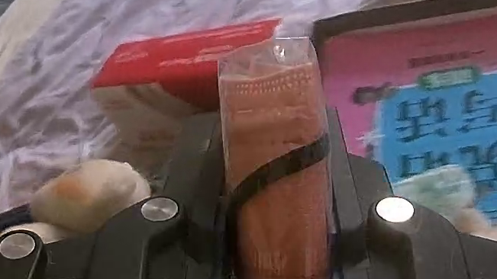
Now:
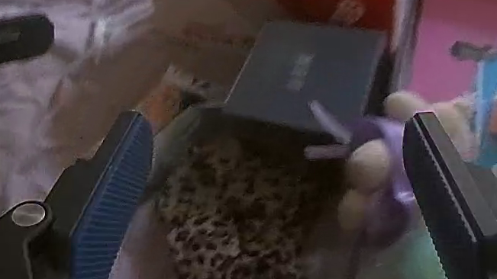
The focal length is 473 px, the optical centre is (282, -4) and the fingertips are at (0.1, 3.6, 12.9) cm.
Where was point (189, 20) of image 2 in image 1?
[140, 130]
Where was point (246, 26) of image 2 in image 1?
[177, 124]
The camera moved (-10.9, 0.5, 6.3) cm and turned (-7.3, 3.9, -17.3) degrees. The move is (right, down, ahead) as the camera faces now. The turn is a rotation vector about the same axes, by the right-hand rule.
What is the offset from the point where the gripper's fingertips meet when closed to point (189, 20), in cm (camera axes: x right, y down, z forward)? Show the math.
Same point in image 1: (140, 130)
Lens distortion: too large to triangulate
Depth by eye ≈ 33.4 cm
Right of the camera = (x - centre x) · depth / focal length = (189 - 282) · 33.4 / 473 = -6.6 cm
Down from the camera = (y - centre y) · depth / focal length = (20 - (-4)) · 33.4 / 473 = 1.7 cm
From the fingertips = (right, down, depth) - fingertips = (-6.6, 1.7, 33.4) - (0.1, 3.6, 12.9) = (-6.7, -1.9, 20.5) cm
Between the fingers? no
